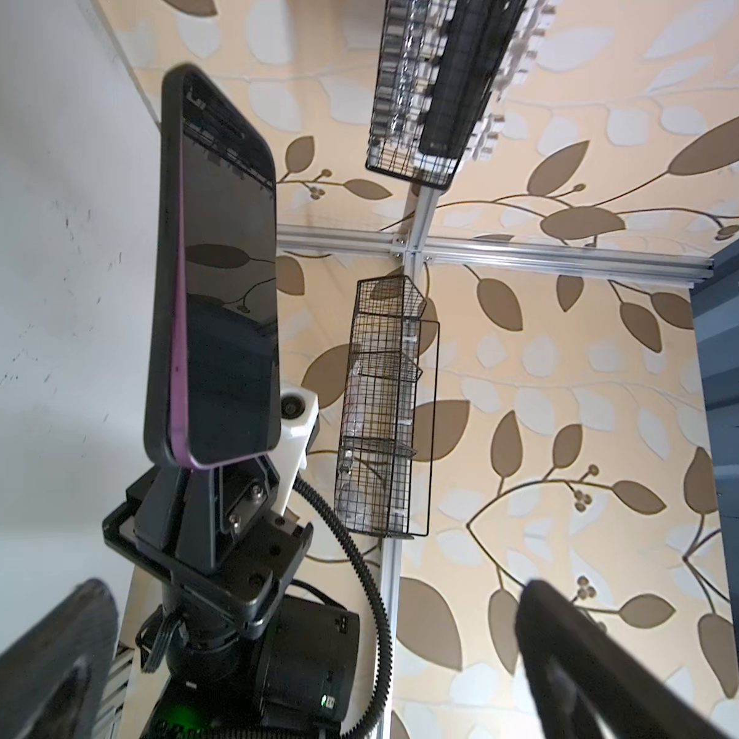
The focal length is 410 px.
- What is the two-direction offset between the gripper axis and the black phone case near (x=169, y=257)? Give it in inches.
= 2.0 left, 2.2 up
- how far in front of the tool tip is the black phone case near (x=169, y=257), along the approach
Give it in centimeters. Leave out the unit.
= 9.0
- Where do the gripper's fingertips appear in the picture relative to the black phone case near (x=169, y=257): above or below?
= below
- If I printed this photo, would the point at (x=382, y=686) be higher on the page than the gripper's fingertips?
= no
